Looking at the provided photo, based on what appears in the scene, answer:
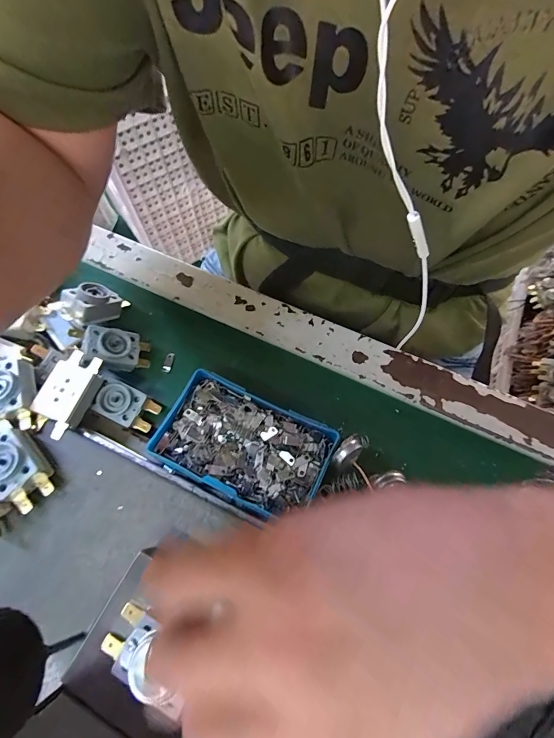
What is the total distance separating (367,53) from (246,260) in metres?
0.211

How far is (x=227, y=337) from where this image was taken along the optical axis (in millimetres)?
308

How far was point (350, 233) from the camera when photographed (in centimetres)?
26.6

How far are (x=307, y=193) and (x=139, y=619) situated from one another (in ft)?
0.894

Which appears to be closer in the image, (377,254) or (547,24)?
(547,24)

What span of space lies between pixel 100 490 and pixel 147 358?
0.356ft

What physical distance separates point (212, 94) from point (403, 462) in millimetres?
267

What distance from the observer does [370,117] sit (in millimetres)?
192

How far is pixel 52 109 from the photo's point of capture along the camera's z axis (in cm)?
18.7

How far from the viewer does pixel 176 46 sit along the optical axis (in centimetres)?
19.0

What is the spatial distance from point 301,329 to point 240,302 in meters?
0.058

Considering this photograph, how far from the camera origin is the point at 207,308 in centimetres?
31.9

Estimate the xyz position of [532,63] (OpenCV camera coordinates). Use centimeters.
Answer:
(9.9, -11.8, 14.3)

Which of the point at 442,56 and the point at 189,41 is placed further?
the point at 189,41

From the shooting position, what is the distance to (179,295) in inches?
12.73

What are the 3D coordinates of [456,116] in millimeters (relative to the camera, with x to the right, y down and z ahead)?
(82, -115, 168)

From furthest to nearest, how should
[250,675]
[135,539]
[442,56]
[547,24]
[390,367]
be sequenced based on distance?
[390,367] → [135,539] → [442,56] → [547,24] → [250,675]

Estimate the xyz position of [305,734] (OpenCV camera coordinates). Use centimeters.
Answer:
(0.8, 10.3, 10.4)

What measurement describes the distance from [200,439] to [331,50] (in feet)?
0.764

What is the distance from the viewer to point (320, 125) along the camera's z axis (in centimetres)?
20.6

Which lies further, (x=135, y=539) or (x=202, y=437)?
(x=202, y=437)

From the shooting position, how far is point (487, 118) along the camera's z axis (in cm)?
16.3

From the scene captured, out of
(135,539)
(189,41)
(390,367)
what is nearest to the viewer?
(189,41)
